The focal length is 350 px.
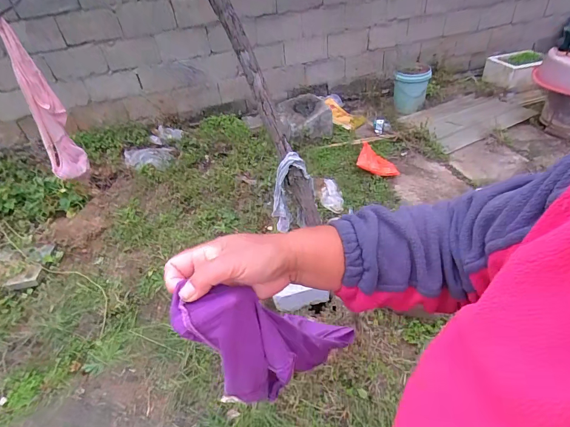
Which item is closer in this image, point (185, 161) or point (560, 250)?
point (560, 250)

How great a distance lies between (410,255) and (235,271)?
0.587 ft

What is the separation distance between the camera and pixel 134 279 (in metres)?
1.803

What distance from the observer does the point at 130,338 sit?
5.179 ft

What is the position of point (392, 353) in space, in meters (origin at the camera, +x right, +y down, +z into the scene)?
(0.420, 0.548, 1.376)

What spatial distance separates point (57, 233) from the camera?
6.875ft

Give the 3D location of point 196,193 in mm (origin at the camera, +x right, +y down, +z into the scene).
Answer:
(-605, -137, 2378)

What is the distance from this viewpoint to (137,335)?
1.545 meters

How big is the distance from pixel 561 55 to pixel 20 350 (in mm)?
3362

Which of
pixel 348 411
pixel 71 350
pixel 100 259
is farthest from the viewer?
pixel 100 259

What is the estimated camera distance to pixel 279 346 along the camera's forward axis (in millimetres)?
408

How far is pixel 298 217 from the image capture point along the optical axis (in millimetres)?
1275

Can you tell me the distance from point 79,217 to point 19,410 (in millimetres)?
1106

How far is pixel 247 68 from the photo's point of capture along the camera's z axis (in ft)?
3.470

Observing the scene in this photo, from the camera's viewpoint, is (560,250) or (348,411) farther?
(348,411)

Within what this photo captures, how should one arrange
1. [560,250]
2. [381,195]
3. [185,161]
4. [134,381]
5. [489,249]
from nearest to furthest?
[560,250]
[489,249]
[134,381]
[381,195]
[185,161]

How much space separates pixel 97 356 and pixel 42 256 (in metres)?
0.673

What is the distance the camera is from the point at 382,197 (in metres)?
2.141

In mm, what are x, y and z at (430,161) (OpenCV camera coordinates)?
(993, -355, 2342)

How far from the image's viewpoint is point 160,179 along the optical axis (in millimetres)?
2485

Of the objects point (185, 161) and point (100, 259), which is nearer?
point (100, 259)

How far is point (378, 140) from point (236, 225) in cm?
123.9

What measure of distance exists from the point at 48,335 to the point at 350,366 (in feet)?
4.476
